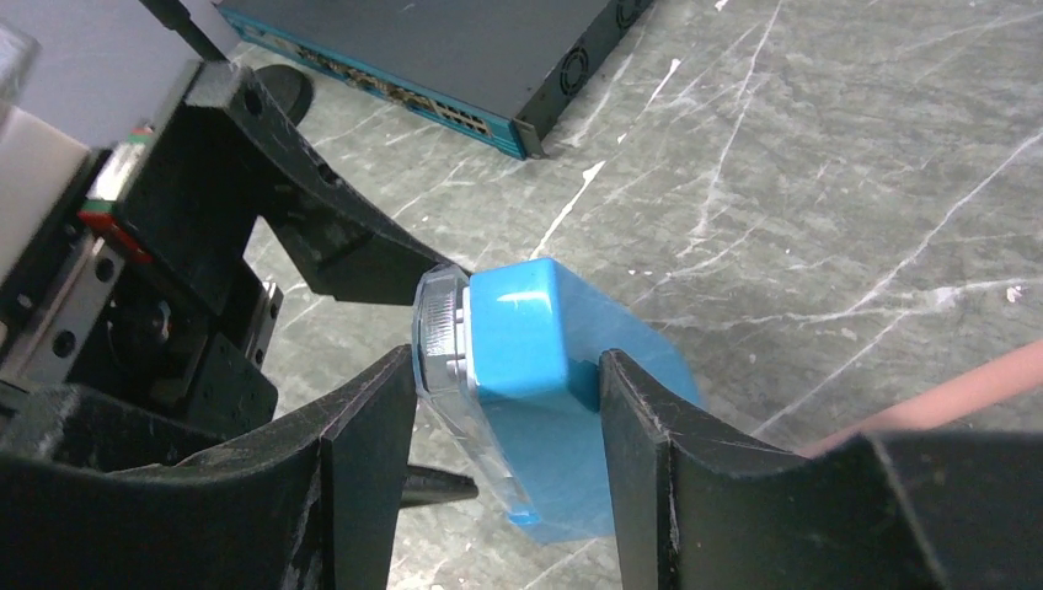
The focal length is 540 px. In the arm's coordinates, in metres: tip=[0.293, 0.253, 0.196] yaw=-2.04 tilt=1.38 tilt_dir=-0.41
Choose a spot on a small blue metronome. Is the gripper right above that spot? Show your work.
Small blue metronome: pixel (547, 418)
Going straight down, the gripper lands at: (510, 359)
Gap right in the image: about 0.009 m
Gap up in the image: about -0.016 m
Image right, in the arm's axes = (cos(yaw), sin(yaw)) = (cos(-2.04), sin(-2.04)) = (-0.452, -0.892)
Image up, in the arm's axes = (-sin(yaw), cos(yaw)) = (0.892, -0.452)
Move = gap right * image right + gap up * image up = 0.009 * (-0.452, -0.892) + (-0.016) * (0.892, -0.452) = (-0.018, -0.001) m
New position = tip + move = (0.293, 0.253) + (-0.018, -0.001) = (0.275, 0.252) m
Length of the move = sqrt((-0.018)^2 + (-0.001)^2) = 0.018 m
Lined up (within 0.02 m)? 0.018 < 0.02, so yes
